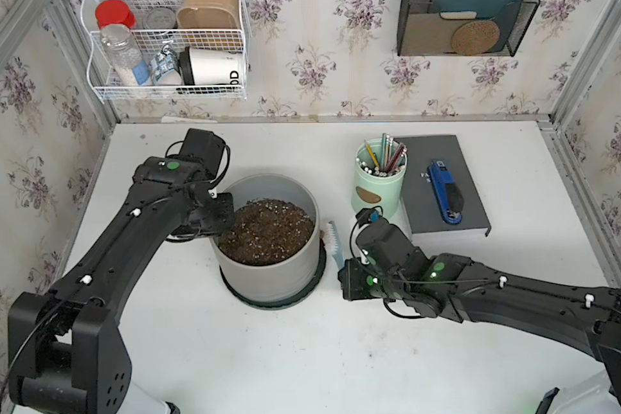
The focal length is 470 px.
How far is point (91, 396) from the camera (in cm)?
43.2
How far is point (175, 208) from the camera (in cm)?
56.9
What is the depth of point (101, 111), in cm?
120.9
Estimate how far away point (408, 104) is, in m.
1.247
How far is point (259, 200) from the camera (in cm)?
94.7
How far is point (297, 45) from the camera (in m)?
1.120
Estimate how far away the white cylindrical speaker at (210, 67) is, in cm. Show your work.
Real size ≈ 12.9 cm
Edges: (177, 67), (243, 67)
Size in pixels = 243 - 177 = 66 px
Distance = focal length * real size / size in pixels = 470 * 12.9 / 66 = 91.9 cm
